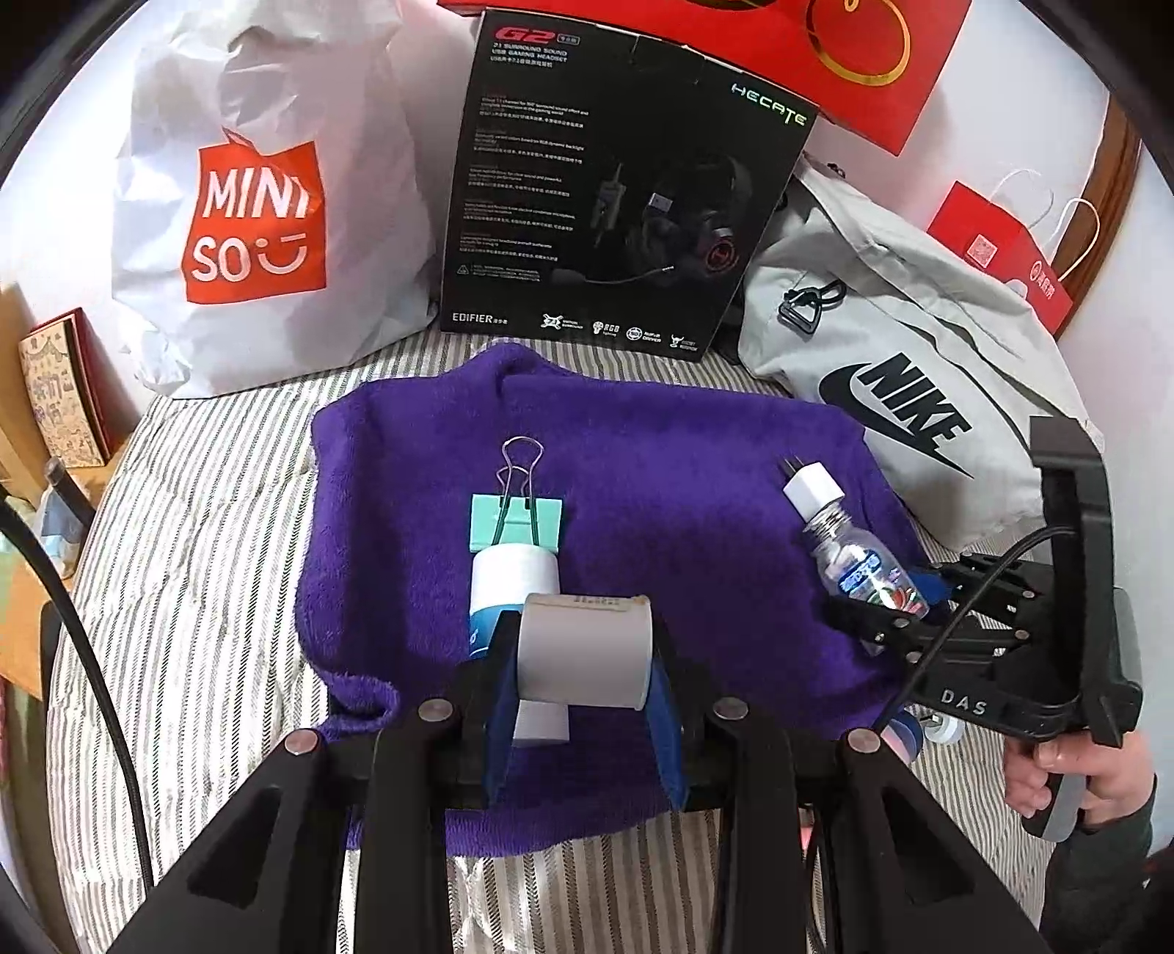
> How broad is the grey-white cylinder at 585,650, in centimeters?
3cm, roughly.
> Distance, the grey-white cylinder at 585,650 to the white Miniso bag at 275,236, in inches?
approx 8in
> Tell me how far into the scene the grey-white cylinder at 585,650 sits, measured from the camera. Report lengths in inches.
Depth: 4in.
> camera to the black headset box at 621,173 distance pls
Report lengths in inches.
8in or so.
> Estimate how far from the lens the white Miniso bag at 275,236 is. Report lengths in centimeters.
14cm.
